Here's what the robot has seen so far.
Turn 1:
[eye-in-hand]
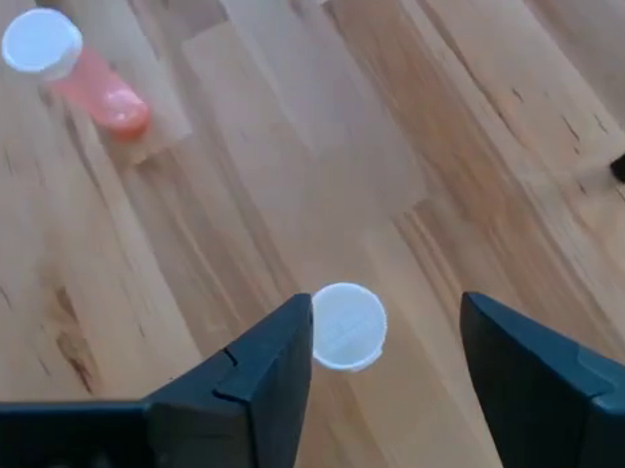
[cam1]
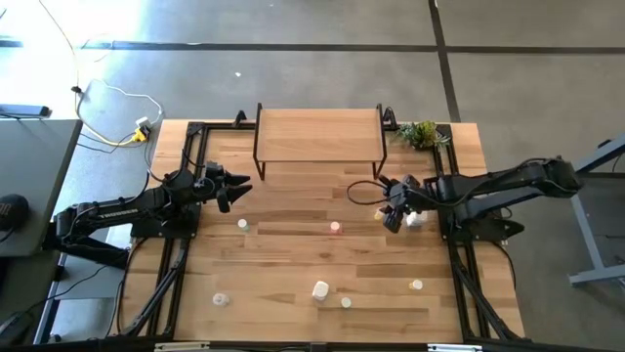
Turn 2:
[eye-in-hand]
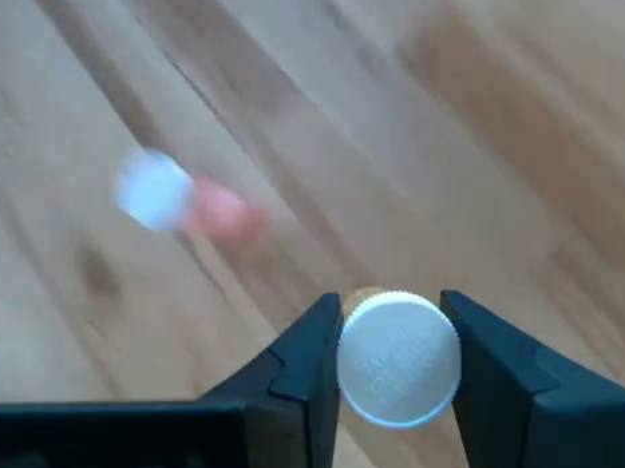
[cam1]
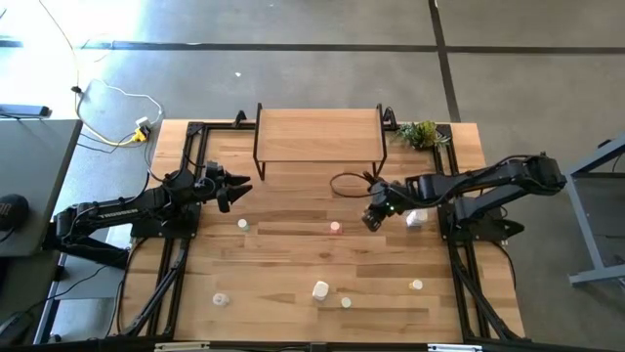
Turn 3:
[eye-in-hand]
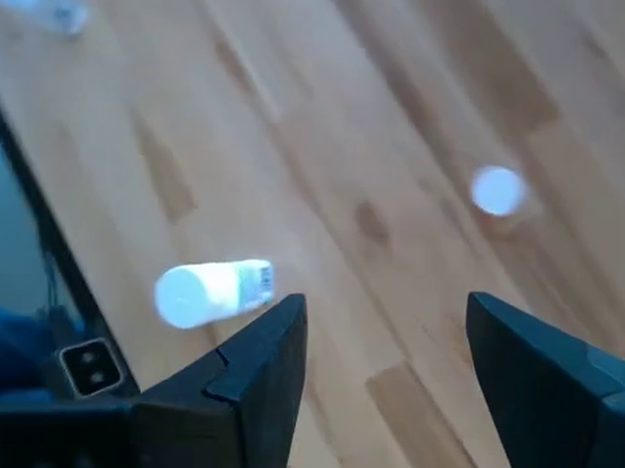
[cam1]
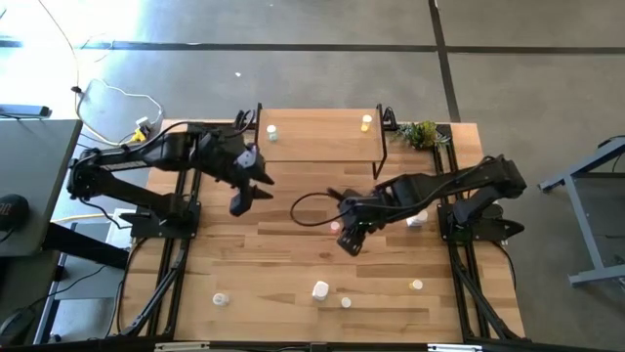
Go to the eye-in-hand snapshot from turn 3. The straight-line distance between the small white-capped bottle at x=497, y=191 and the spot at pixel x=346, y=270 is 12 centimetres.
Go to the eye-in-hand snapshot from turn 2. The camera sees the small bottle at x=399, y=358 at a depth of 8 centimetres.
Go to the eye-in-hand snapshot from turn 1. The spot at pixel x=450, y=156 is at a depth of 20 centimetres.
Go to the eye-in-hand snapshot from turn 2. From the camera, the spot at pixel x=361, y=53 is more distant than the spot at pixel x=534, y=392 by 16 centimetres.
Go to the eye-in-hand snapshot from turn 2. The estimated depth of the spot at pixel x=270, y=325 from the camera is 21 centimetres.
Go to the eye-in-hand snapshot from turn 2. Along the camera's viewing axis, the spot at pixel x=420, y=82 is 21 centimetres out.
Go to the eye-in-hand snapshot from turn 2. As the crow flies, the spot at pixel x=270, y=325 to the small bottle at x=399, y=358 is 14 centimetres.
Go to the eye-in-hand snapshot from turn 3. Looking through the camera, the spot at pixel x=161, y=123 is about 38 centimetres away.
